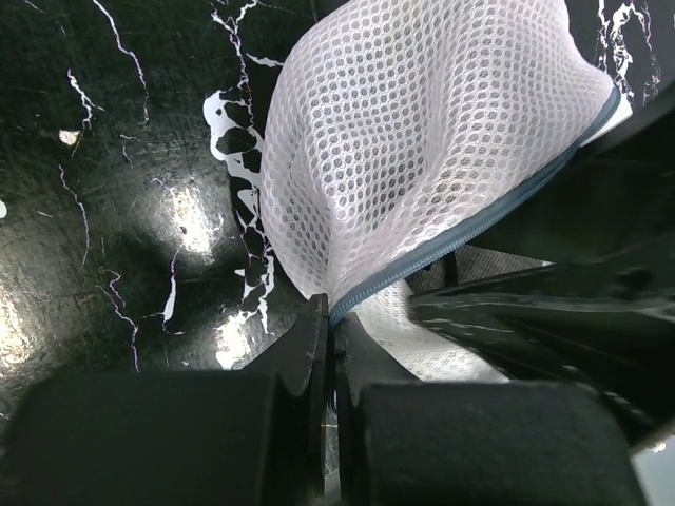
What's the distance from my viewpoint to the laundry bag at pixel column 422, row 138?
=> ~13.1 centimeters
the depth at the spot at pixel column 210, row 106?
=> ~17.1 centimeters
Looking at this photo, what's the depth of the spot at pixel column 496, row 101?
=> ~12.2 centimeters
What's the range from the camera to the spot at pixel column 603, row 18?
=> ~29.2 centimeters
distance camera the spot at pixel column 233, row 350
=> ~18.8 centimeters
